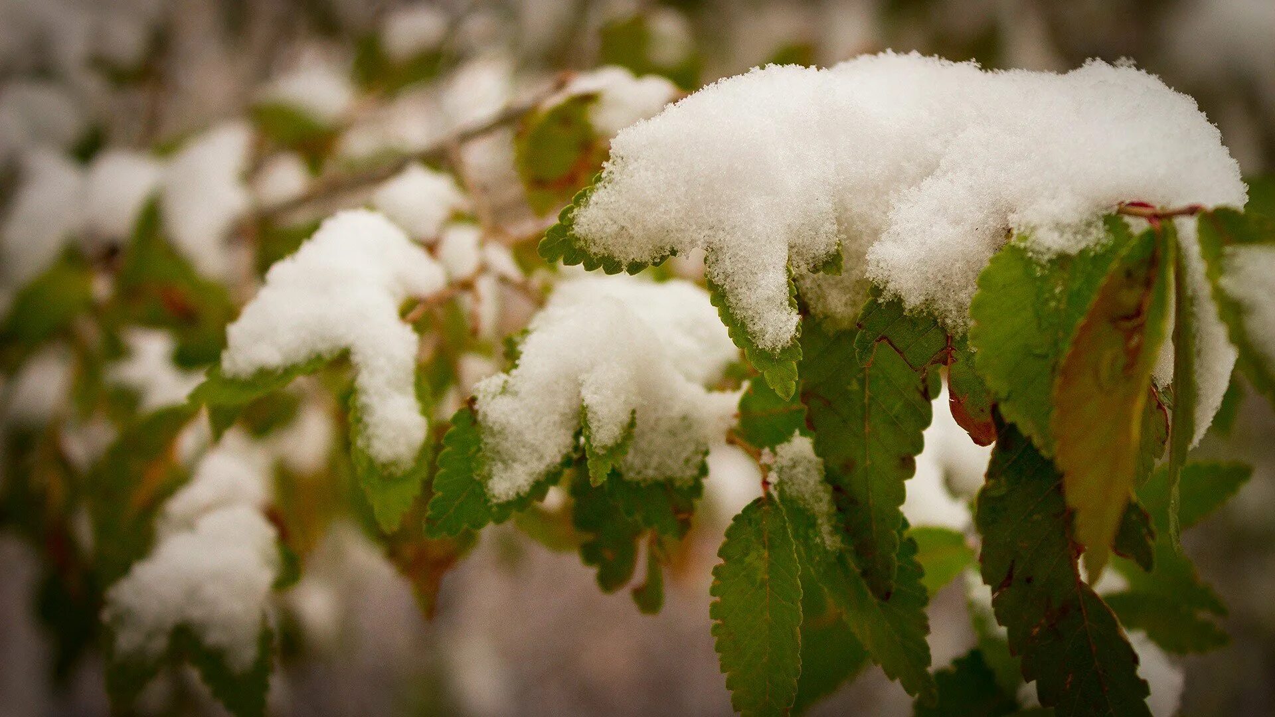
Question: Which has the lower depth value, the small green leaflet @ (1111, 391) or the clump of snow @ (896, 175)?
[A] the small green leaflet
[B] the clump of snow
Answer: [A] the small green leaflet

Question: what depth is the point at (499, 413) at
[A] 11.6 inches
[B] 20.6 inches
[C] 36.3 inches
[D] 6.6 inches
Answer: [D] 6.6 inches

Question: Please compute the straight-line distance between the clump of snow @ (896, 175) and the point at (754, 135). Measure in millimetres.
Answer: 26 millimetres

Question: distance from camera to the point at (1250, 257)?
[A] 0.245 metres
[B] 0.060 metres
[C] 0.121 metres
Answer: [C] 0.121 metres

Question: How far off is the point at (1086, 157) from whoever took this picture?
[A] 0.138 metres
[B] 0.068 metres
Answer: [A] 0.138 metres

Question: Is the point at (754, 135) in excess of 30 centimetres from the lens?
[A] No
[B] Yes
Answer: [A] No

